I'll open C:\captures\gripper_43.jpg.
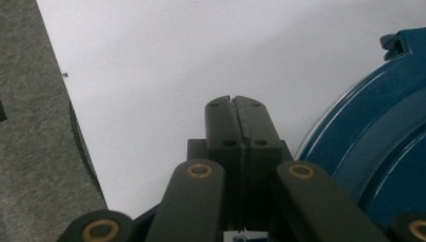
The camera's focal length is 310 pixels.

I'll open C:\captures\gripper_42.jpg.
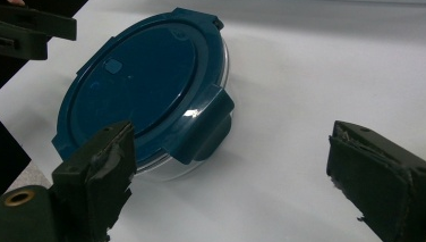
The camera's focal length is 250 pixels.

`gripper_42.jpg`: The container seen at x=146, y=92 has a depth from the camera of 6.6 in.
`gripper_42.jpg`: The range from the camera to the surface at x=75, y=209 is 2.6 in.
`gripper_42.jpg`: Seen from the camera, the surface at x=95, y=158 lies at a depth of 2.8 in.
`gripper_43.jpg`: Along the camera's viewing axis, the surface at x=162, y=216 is 2.4 in out.
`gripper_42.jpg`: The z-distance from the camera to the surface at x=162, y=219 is 7.7 in.
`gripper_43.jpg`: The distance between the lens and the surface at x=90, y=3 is 6.3 in.
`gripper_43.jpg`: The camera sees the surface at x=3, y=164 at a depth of 32.3 in.
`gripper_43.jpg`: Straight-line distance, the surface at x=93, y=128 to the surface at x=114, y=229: 4.0 in.
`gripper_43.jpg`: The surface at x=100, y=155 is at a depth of 5.8 in.
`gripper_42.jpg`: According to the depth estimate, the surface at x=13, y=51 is 7.5 in from the camera.
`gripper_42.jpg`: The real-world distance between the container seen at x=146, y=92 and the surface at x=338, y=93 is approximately 5.7 in.
